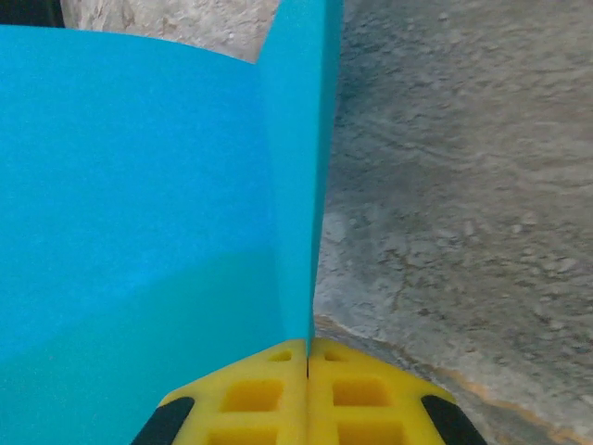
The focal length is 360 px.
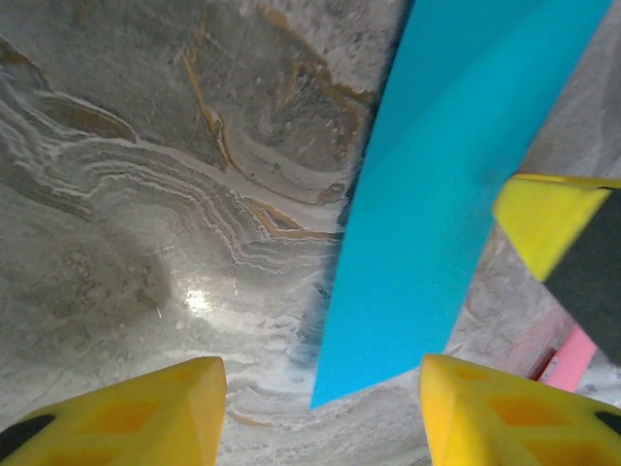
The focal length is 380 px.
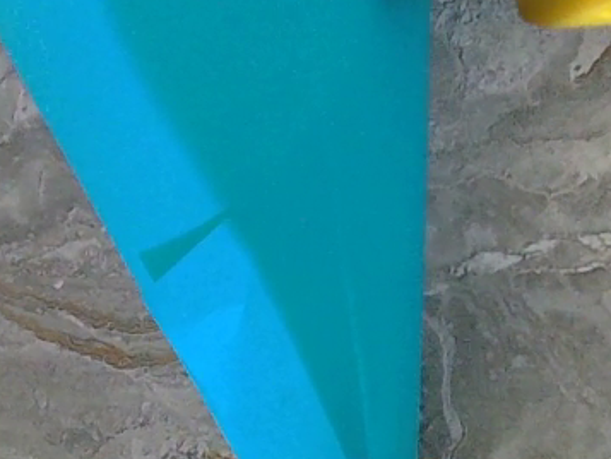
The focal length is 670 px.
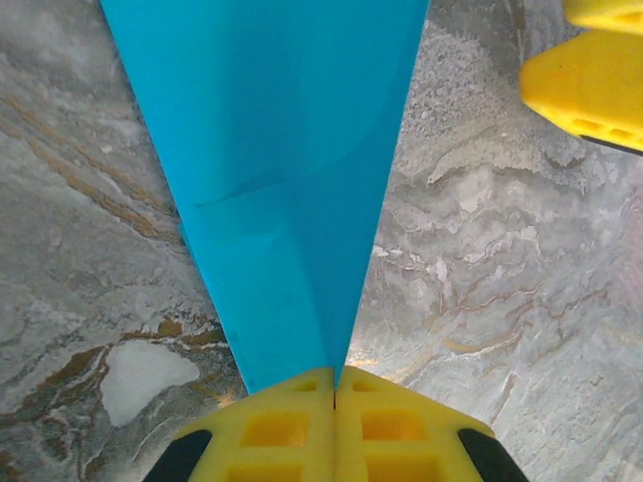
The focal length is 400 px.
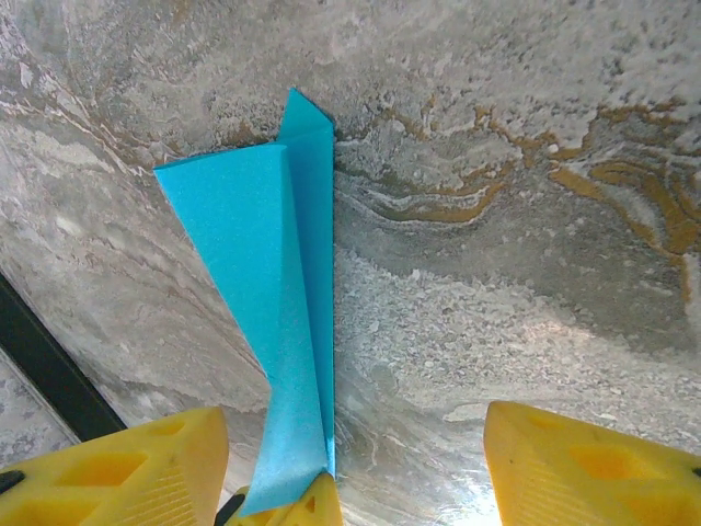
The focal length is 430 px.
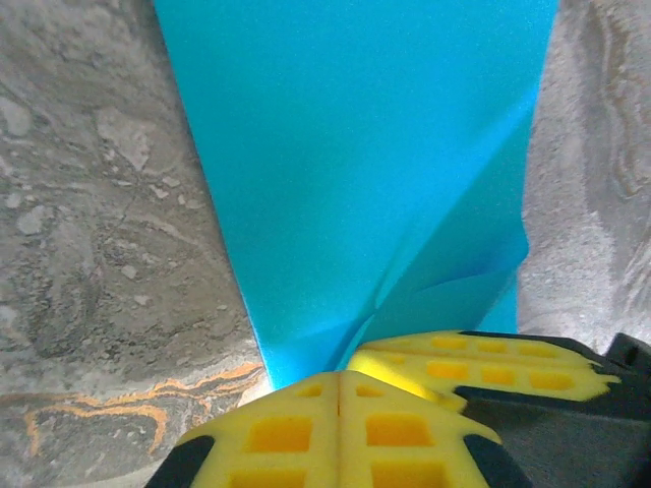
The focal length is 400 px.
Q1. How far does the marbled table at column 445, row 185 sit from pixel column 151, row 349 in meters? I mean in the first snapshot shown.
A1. 0.129

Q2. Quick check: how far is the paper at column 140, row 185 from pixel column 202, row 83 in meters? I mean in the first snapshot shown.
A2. 0.049

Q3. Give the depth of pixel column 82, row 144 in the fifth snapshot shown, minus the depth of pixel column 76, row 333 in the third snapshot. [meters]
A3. 0.058

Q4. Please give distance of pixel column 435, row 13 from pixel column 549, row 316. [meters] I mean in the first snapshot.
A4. 0.079

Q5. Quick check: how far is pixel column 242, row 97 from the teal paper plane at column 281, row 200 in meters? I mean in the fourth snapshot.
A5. 0.028

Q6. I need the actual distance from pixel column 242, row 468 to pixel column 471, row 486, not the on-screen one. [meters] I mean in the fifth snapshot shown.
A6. 0.216

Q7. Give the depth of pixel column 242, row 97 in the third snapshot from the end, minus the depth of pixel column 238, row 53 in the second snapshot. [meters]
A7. 0.020

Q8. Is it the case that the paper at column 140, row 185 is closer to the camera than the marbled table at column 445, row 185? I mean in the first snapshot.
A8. no

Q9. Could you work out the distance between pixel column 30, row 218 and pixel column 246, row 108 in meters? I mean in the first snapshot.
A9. 0.105

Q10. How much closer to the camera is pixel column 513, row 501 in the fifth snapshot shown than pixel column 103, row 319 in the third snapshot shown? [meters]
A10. 0.052

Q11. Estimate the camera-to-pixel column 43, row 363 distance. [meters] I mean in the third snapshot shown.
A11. 0.134

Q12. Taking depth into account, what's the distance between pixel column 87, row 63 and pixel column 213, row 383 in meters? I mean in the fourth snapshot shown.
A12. 0.081

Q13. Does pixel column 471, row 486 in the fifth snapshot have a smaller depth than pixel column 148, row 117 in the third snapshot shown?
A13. no

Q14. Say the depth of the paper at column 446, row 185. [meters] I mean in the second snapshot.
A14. 0.144

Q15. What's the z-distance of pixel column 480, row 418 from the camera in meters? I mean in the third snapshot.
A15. 0.108

